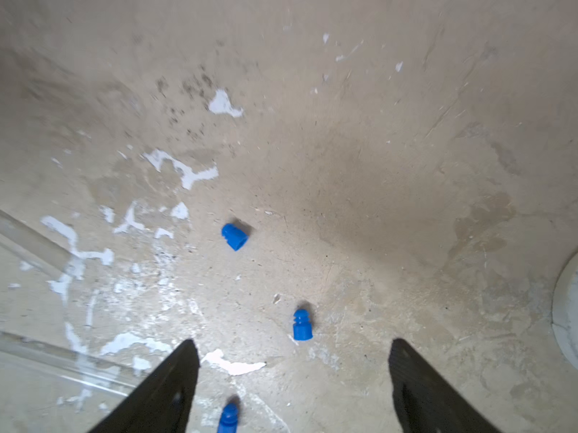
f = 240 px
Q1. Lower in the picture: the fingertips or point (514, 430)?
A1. point (514, 430)

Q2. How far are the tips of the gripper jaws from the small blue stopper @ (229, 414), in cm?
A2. about 15.2 centimeters

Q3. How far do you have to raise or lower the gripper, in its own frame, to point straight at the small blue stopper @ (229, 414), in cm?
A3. 13.5 centimeters down

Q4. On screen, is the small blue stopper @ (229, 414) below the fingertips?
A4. yes

